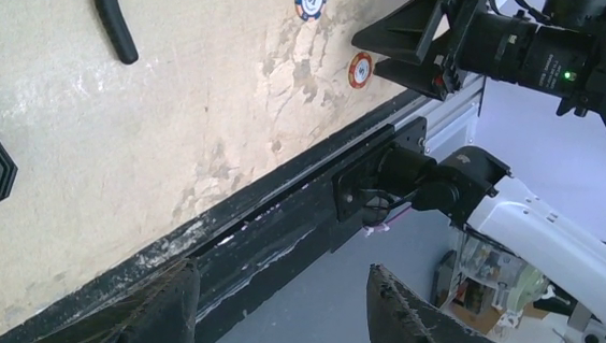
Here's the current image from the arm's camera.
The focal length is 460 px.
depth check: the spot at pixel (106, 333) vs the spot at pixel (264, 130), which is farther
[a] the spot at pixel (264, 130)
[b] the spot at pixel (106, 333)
a
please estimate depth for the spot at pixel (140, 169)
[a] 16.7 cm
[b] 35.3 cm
b
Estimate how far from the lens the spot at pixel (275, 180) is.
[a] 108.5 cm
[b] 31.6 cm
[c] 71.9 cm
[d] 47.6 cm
d
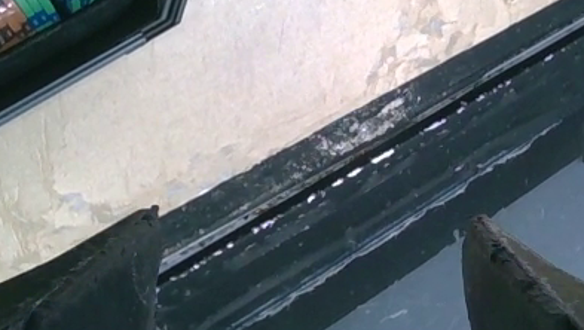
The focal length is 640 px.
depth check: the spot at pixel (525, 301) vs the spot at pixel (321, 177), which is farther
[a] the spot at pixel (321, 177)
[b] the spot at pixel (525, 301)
a
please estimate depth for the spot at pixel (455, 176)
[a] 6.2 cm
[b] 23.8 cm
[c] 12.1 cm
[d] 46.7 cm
d
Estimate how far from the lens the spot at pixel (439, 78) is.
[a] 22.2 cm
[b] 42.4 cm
b
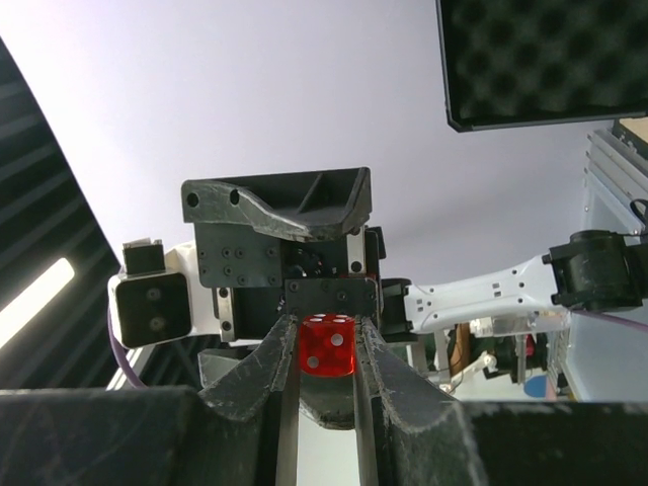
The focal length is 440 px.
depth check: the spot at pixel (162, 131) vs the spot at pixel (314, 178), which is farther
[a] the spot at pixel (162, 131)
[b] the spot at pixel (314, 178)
a
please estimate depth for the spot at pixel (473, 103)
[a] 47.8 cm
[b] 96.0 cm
a
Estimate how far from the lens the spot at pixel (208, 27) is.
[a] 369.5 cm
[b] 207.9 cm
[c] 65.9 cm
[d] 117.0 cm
c
